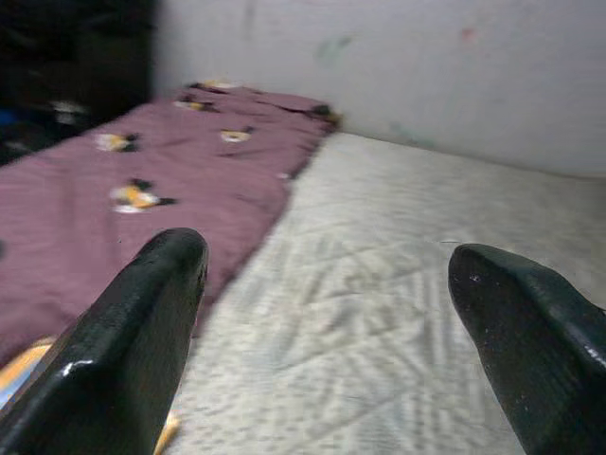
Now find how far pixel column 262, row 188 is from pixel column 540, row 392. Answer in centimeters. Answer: 84.1 cm
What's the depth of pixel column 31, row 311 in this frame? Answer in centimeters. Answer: 46.3 cm
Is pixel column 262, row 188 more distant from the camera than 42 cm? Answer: yes
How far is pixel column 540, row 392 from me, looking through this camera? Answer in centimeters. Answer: 6.7 cm
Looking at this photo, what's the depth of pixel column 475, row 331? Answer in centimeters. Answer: 9.0 cm
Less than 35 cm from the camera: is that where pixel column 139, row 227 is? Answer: no
